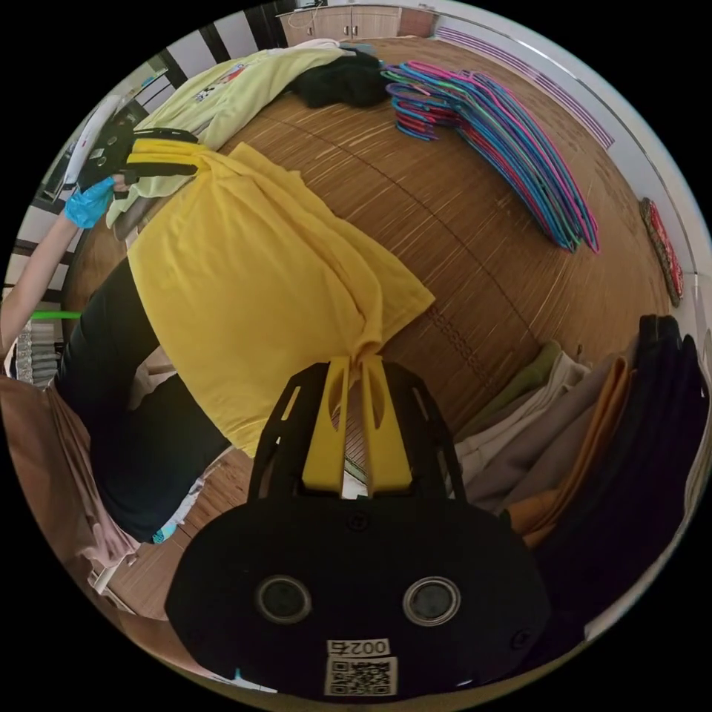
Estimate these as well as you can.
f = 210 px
Depth comparison between pixel (478, 308) and pixel (313, 288): which is farther?
Pixel (478, 308)
Between pixel (448, 248) and pixel (512, 234), what's the distance? Roughly is fine.
14 centimetres
Which one's further back, pixel (460, 379) or pixel (269, 337)?
Pixel (460, 379)
Distance of pixel (512, 234) from the lens? Roughly is fine.
26 centimetres
